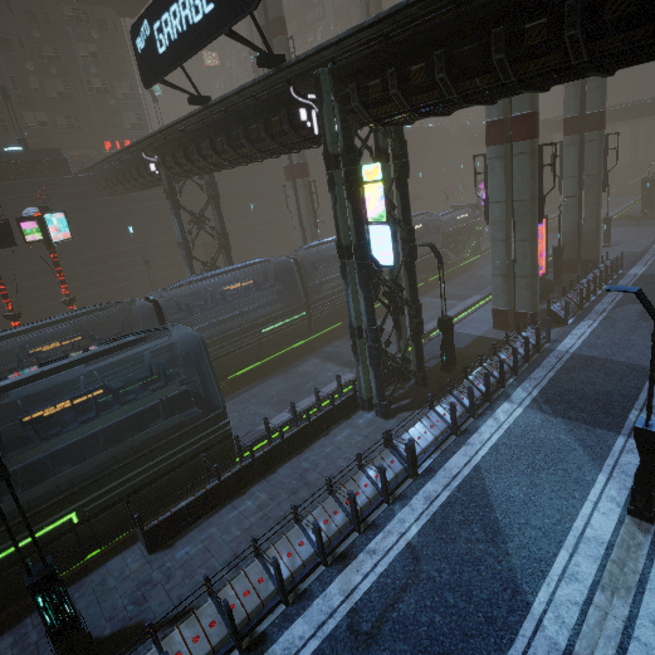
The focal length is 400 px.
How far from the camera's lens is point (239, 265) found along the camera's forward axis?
71.0 feet

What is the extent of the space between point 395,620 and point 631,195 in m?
77.3

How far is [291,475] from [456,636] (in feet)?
20.7

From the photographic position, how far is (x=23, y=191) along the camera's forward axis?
2765 cm

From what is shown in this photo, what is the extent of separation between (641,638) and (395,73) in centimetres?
1274

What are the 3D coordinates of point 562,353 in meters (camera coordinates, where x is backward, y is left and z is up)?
(-17.80, -10.33, -1.09)

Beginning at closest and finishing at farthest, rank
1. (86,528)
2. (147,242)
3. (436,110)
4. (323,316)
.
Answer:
(436,110) → (86,528) → (323,316) → (147,242)

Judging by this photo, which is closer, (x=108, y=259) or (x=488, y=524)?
(x=488, y=524)

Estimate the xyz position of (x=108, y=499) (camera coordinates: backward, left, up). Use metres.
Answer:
(-11.42, 5.99, -4.67)

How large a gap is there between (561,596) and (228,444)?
975cm

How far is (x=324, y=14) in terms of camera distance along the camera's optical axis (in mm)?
55635

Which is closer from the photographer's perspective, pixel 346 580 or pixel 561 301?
pixel 346 580

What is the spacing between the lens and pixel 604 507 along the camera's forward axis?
1047 cm

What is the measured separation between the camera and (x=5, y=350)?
1141 inches

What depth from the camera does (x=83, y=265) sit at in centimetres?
3104

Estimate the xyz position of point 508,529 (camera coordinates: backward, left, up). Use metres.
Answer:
(-10.30, -4.45, -4.92)

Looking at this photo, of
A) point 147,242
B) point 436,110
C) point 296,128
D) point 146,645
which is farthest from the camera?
point 147,242

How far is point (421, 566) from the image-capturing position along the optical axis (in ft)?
32.1

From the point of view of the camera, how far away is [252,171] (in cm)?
3940

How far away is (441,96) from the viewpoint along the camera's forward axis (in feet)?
31.2

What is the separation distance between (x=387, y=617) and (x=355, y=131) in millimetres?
13498

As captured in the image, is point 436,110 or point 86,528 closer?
point 436,110

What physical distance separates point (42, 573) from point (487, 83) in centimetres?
1365
